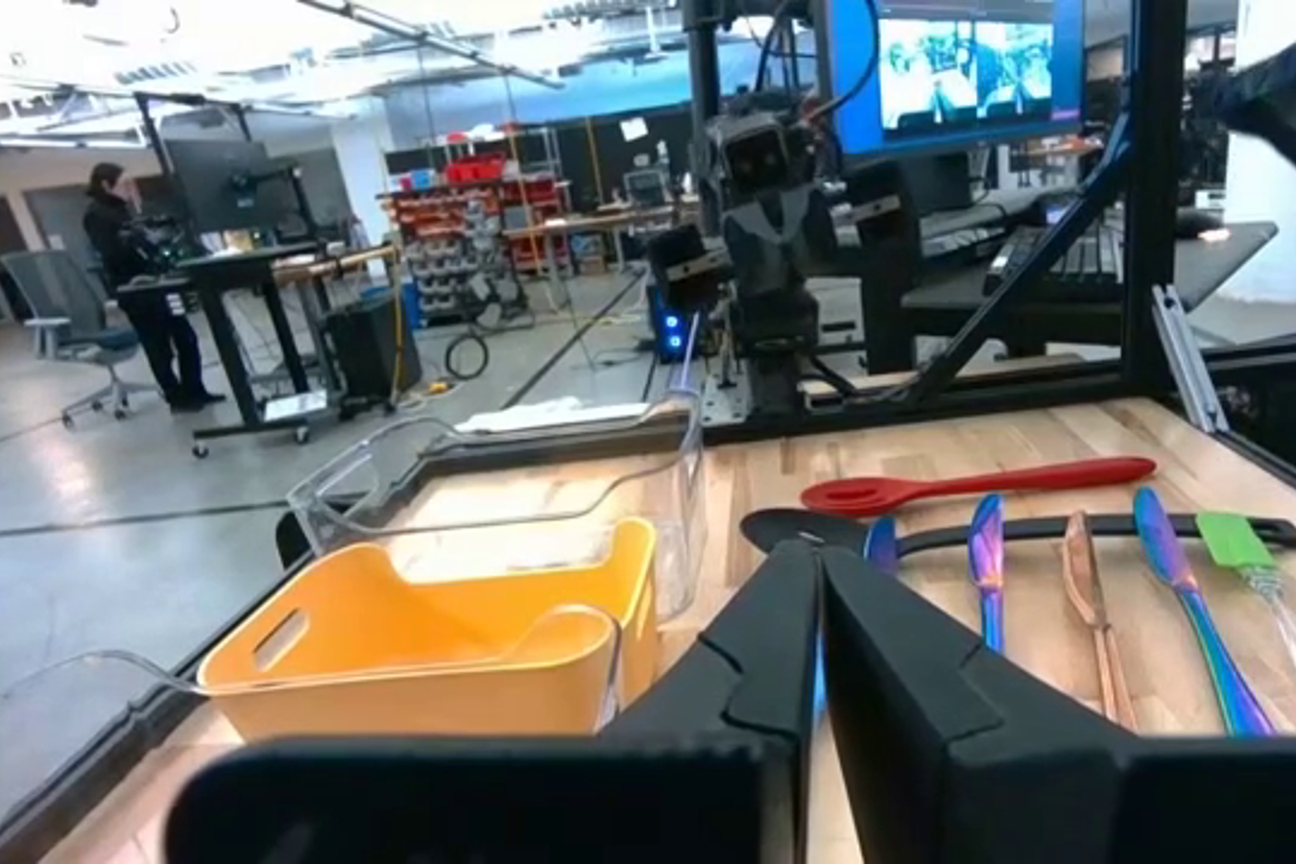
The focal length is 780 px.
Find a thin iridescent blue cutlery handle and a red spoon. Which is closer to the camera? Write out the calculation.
Thin iridescent blue cutlery handle: pixel (1246, 718), depth ≈ 34.0 cm
Red spoon: pixel (862, 495), depth ≈ 59.0 cm
Compare the depths: 34.0 < 59.0
Closer: thin iridescent blue cutlery handle
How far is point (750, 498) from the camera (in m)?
0.638
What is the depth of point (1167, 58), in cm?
68.1
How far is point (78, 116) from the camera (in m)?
4.140
